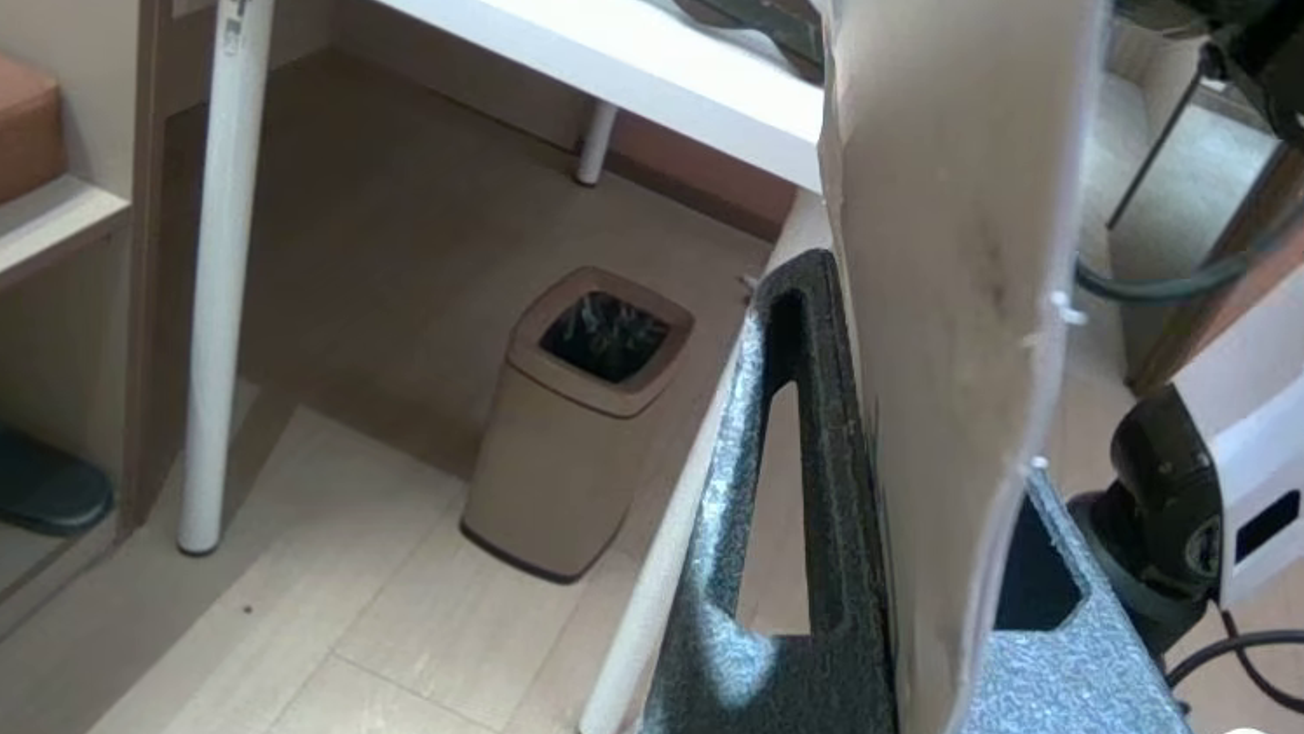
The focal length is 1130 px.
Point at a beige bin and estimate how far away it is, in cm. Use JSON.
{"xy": [570, 422], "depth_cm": 117.5}
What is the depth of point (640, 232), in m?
1.970
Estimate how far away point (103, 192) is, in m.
0.913
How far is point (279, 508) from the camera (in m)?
1.253
